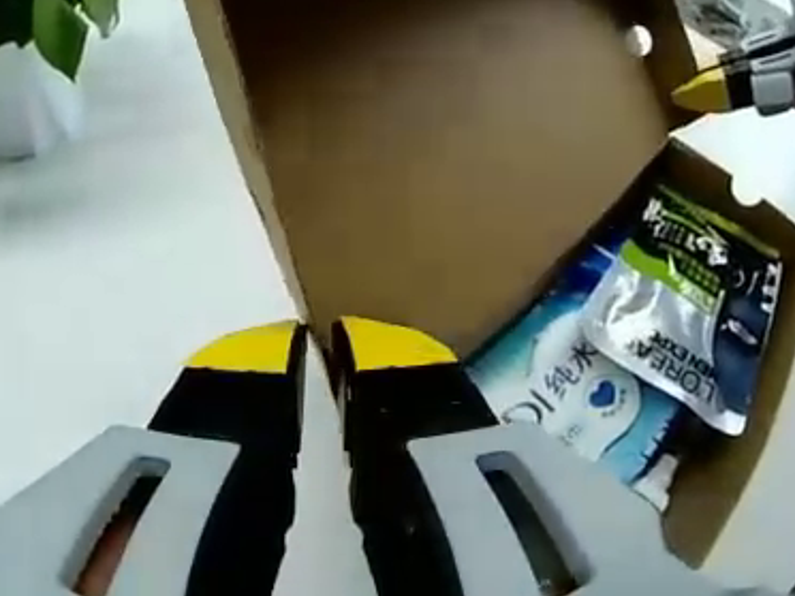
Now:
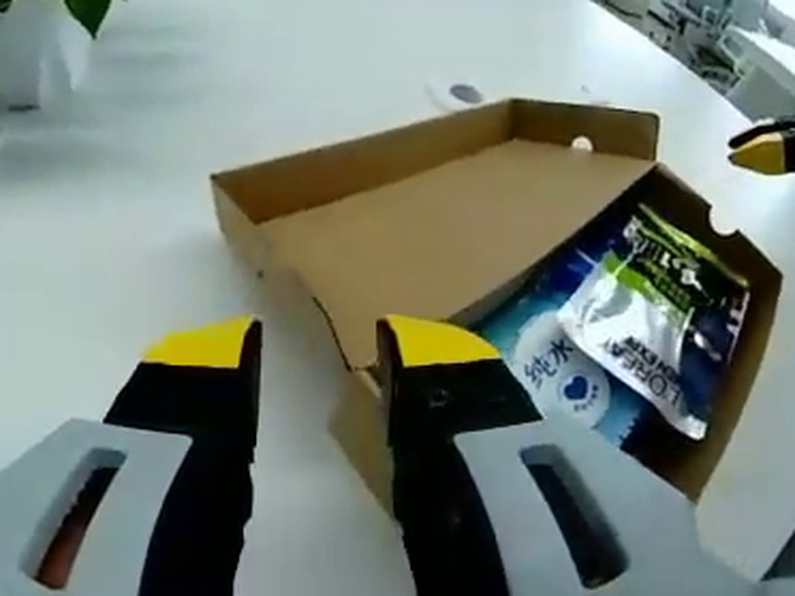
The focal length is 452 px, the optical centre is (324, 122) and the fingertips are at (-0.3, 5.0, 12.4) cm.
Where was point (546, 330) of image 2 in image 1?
[565, 335]
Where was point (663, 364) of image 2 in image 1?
[695, 358]
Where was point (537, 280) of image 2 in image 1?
[554, 284]
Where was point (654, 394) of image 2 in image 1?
[686, 392]
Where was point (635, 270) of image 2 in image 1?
[658, 257]
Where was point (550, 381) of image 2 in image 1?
[573, 390]
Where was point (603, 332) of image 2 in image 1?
[627, 331]
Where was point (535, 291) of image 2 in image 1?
[551, 295]
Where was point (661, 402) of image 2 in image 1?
[695, 400]
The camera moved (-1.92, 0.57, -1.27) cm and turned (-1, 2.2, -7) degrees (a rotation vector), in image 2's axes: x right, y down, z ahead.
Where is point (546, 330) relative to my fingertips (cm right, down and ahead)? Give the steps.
In image 1: (565, 335)
Lens distortion: large, but it mostly cancels out here
Corrected for the turn = (565, 335) rotated by (1, -2.2, 7) degrees = (515, 348)
Parallax in x = 515 − 546 = -31 px
Pixels from centre = 515 − 324 = 191 px
Depth = (focal length × move right − pixels from centre × move ahead) / parallax = (452 × (-1.92) − 191 × (-1.27)) / (-31) = (-867.84 − (-242.57)) / (-31) = -625.27 / (-31) = 20.2 cm
Right of the camera ≈ 11.8 cm
Down from the camera ≈ 11.1 cm
Offset = (right, down, depth) − fingertips = (11.8, 11.1, 20.2) − (-0.3, 5.0, 12.4) = (12.1, 6.1, 7.8) cm
Between the fingers? no
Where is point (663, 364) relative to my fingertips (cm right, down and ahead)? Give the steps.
In image 1: (695, 358)
Lens distortion: large, but it mostly cancels out here
Corrected for the turn = (695, 358) rotated by (1, -2.2, 7) degrees = (634, 382)
Parallax in x = 634 − 663 = -29 px
Pixels from centre = 634 − 324 = 310 px
Depth = (focal length × move right − pixels from centre × move ahead) / parallax = (452 × (-1.92) − 310 × (-1.27)) / (-29) = (-867.84 − (-393.7)) / (-29) = -474.14 / (-29) = 16.3 cm
Right of the camera ≈ 18.1 cm
Down from the camera ≈ 12.9 cm
Offset = (right, down, depth) − fingertips = (18.1, 12.9, 16.3) − (-0.3, 5.0, 12.4) = (18.4, 7.9, 3.9) cm
Between the fingers? no
